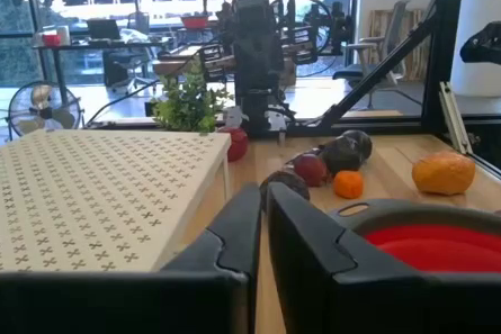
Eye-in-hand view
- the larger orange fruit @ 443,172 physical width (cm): 6
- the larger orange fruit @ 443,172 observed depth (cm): 48
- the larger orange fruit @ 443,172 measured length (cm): 8
